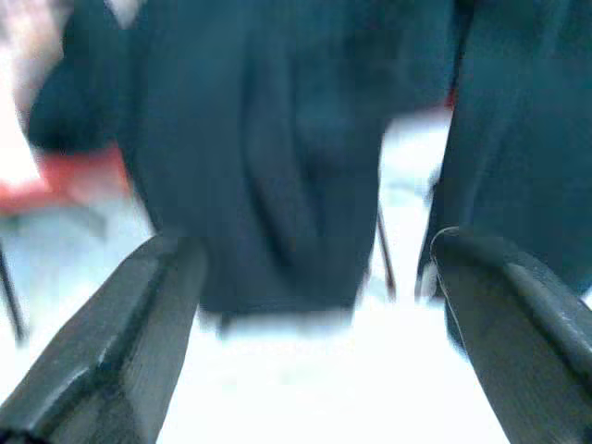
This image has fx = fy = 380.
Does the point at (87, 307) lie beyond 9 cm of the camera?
Nope.
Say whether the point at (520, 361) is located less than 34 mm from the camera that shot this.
Nope.
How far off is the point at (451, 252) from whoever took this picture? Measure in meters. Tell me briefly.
The camera is separated from the point at (451, 252) by 0.094 m.
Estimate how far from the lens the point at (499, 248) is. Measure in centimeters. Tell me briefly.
The z-distance from the camera to the point at (499, 248) is 8.0 cm.
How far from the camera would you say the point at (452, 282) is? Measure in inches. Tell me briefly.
Seen from the camera, the point at (452, 282) lies at a depth of 3.7 in.
